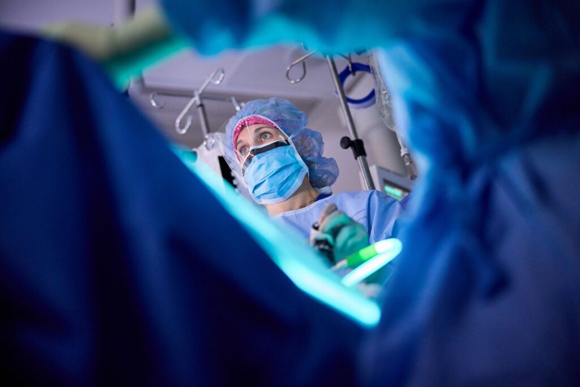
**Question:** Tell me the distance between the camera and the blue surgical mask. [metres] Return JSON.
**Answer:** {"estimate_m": 1.65}

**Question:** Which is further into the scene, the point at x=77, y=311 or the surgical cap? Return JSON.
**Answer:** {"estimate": "surgical cap"}

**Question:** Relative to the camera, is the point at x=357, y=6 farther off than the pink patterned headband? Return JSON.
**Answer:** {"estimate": false}

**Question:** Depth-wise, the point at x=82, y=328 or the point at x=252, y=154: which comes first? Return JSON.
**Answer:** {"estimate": "point at x=82, y=328"}

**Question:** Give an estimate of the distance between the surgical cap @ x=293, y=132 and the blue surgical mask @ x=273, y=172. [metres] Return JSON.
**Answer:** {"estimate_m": 0.13}

